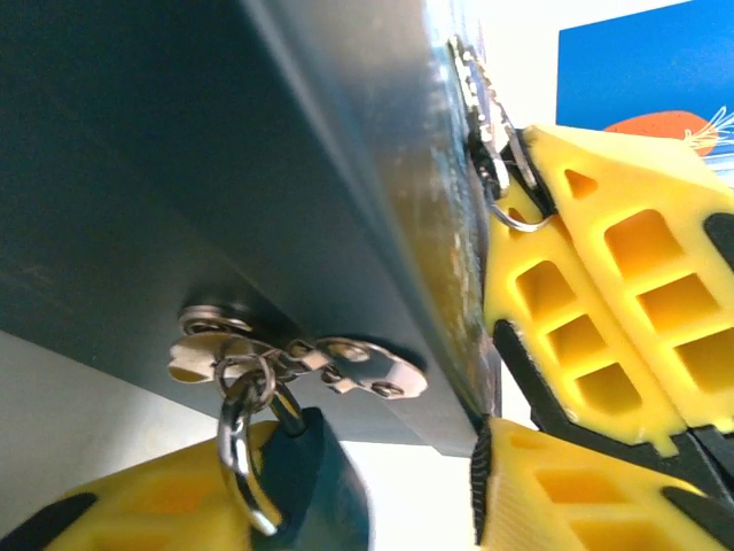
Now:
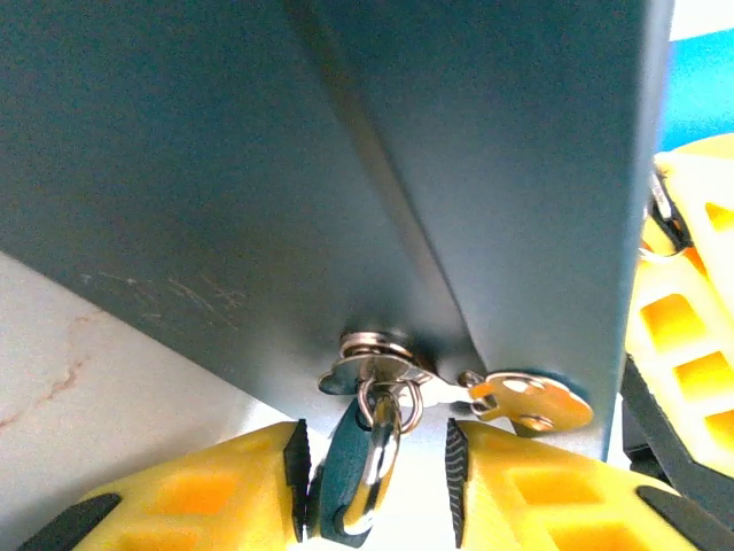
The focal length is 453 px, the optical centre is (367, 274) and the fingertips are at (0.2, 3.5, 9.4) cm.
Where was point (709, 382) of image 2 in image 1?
[579, 346]
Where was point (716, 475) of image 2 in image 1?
[590, 434]
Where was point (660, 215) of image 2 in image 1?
[525, 183]
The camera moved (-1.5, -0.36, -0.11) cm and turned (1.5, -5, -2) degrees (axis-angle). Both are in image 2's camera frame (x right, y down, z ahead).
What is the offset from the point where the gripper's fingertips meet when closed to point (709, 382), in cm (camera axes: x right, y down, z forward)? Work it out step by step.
In image 1: (579, 346)
Lens distortion: small
With the camera's turn undone = (579, 346) rotated by (-1.5, 5, 2) degrees = (628, 370)
Parallax in x = 628 - 709 = -81 px
Pixels from centre = 628 - 367 = 261 px
Depth = (focal length * move right - pixels from centre * move ahead) / parallax = (453 * (-1.5) - 261 * (-0.11)) / (-81) = (-679.5 - (-28.71)) / (-81) = -650.79 / (-81) = 8.0 cm
Right of the camera = (x - centre x) * depth / focal length = (709 - 367) * 8.0 / 453 = 6.0 cm
Down from the camera = (y - centre y) * depth / focal length = (382 - 274) * 8.0 / 453 = 1.9 cm
From the fingertips = (right, down, depth) - fingertips = (6.0, 1.9, 8.0) - (0.2, 3.5, 9.4) = (5.8, -1.6, -1.4) cm
Would closing now pinch that exact spot? no
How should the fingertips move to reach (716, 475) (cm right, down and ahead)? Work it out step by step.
In image 1: (590, 434)
Lens distortion: small
With the camera's turn undone = (590, 434) rotated by (-1.5, 5, 2) degrees = (638, 465)
Parallax in x = 638 - 716 = -78 px
Pixels from centre = 638 - 367 = 271 px
Depth = (focal length * move right - pixels from centre * move ahead) / parallax = (453 * (-1.5) - 271 * (-0.11)) / (-78) = (-679.5 - (-29.81)) / (-78) = -649.69 / (-78) = 8.3 cm
Right of the camera = (x - centre x) * depth / focal length = (716 - 367) * 8.3 / 453 = 6.4 cm
Down from the camera = (y - centre y) * depth / focal length = (475 - 274) * 8.3 / 453 = 3.7 cm
From the fingertips = (right, down, depth) - fingertips = (6.4, 3.7, 8.3) - (0.2, 3.5, 9.4) = (6.2, 0.2, -1.1) cm
Would closing now pinch that exact spot? no
